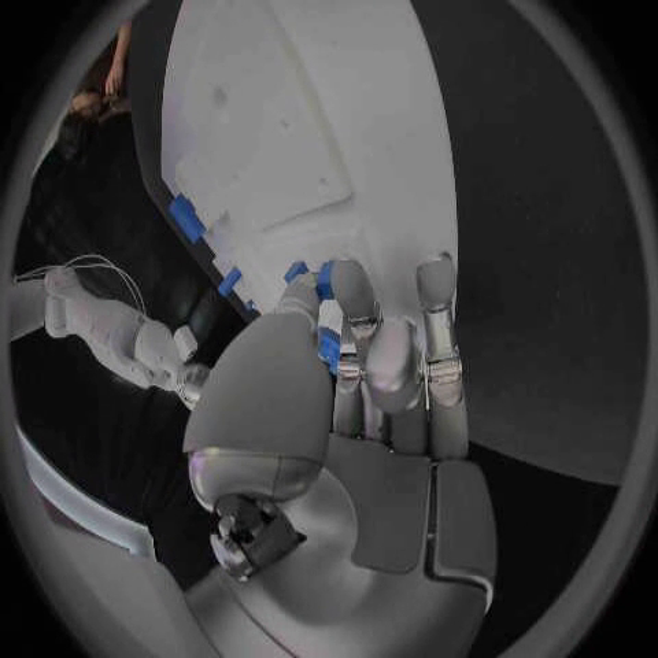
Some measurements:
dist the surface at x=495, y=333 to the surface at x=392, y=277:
0.079 m
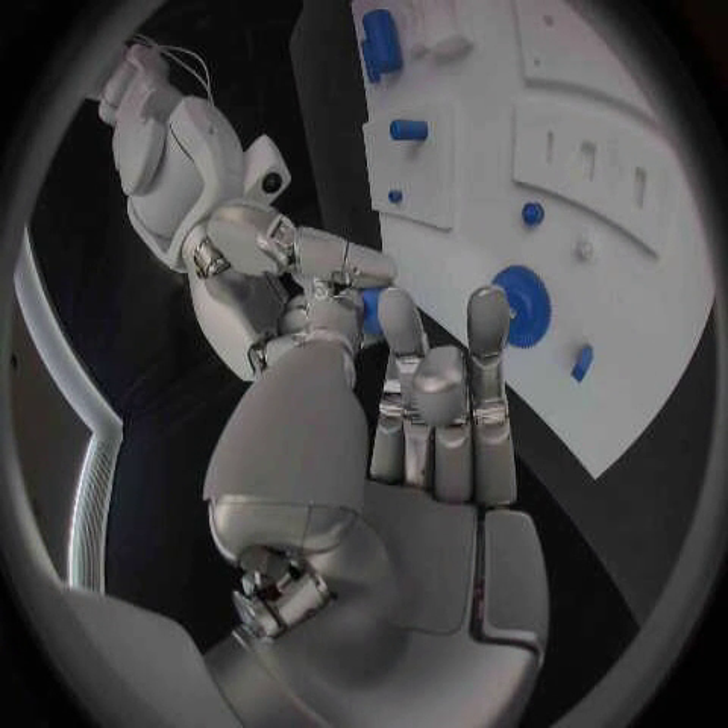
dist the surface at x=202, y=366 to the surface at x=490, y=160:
1.334 m
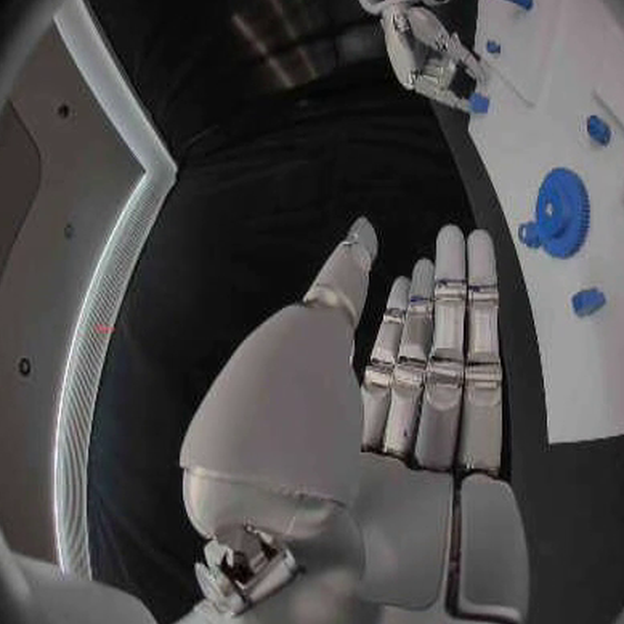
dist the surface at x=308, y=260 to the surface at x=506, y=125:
0.632 m
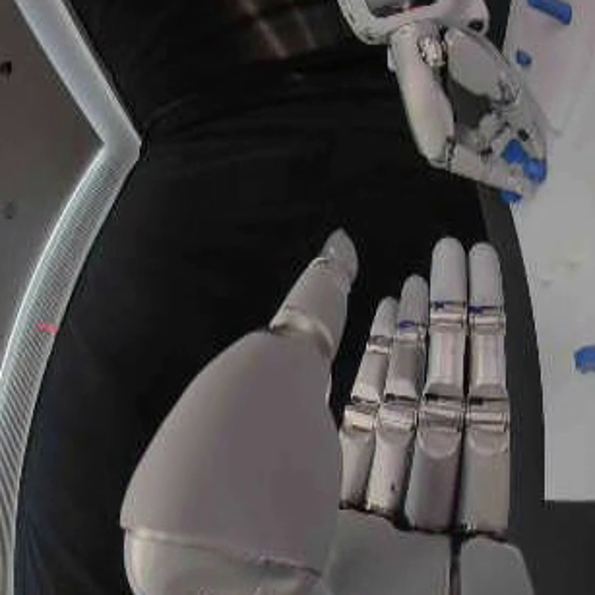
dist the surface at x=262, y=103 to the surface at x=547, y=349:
1.365 m
